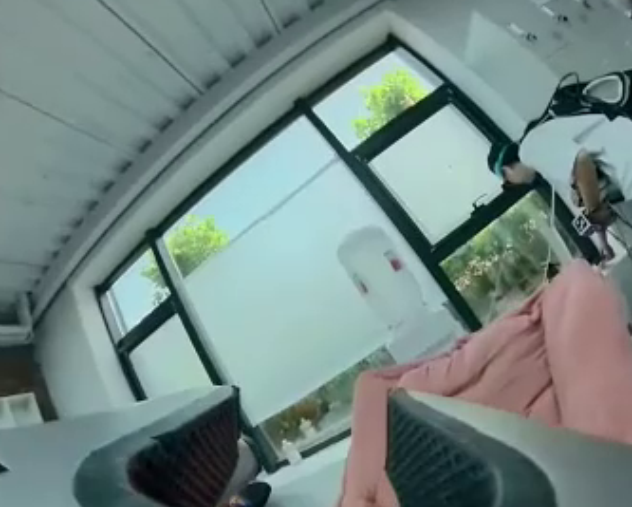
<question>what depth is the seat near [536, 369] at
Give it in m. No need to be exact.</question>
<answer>about 0.42 m</answer>
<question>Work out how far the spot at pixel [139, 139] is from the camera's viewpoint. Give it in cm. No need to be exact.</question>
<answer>about 197 cm</answer>
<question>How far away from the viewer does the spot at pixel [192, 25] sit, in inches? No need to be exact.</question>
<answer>about 58 in</answer>
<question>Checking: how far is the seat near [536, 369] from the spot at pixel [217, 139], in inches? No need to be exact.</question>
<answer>about 90 in</answer>
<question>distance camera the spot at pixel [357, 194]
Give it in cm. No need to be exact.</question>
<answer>about 203 cm</answer>
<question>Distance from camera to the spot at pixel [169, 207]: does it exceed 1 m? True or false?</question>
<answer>true</answer>
